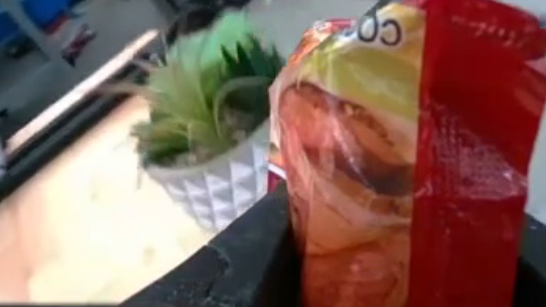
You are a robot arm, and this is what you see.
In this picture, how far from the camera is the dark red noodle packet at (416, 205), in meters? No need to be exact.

The dark red noodle packet at (416, 205) is at a depth of 0.07 meters.

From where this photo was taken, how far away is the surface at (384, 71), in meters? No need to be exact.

The camera is separated from the surface at (384, 71) by 0.07 meters.

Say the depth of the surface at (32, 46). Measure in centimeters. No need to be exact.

The depth of the surface at (32, 46) is 331 centimeters.

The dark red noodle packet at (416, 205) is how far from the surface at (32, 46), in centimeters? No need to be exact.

The real-world distance between the surface at (32, 46) and the dark red noodle packet at (416, 205) is approximately 366 centimeters.

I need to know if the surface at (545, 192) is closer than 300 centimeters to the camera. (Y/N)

Y

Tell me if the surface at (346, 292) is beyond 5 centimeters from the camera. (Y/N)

Y

